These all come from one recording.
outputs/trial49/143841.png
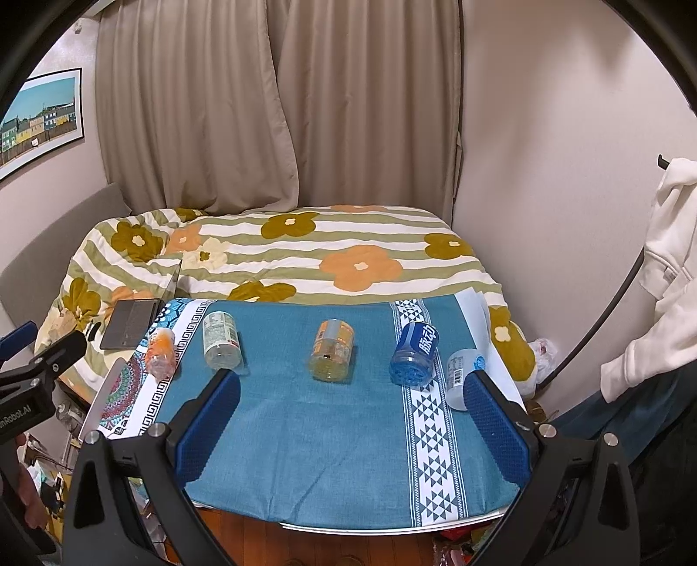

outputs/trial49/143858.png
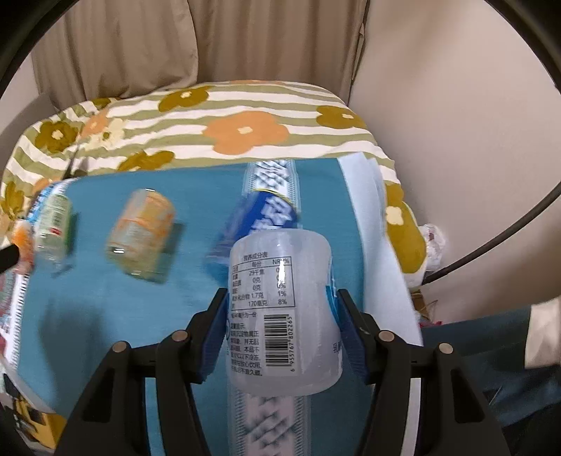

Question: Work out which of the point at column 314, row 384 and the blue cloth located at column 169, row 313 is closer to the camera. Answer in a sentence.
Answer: It looks like the point at column 314, row 384 is nearer.

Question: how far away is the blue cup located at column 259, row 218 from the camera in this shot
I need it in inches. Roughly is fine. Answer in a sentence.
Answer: The blue cup located at column 259, row 218 sits about 7 inches away.

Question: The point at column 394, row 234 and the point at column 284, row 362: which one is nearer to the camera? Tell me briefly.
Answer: The point at column 284, row 362, I think.

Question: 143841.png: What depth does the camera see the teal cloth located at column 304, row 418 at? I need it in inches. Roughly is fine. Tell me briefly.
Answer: Somewhere near 14 inches.

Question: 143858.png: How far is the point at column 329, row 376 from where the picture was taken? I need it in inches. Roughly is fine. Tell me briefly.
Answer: Looks like 3 inches.

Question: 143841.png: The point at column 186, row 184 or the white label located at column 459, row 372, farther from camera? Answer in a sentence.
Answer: My answer is the point at column 186, row 184.

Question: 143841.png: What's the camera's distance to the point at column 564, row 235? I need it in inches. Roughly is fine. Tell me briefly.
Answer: Roughly 24 inches.

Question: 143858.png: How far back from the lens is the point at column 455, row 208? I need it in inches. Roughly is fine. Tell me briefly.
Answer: Estimated at 19 inches.

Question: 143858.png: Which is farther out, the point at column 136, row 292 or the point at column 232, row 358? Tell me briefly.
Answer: The point at column 136, row 292, I'd say.

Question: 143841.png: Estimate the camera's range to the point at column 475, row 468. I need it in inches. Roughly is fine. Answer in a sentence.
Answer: Its depth is about 11 inches.

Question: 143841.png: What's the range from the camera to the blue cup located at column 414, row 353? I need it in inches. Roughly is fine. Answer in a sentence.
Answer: The blue cup located at column 414, row 353 sits about 14 inches away.

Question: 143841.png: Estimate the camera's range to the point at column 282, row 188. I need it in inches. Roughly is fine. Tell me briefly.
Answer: 53 inches, roughly.

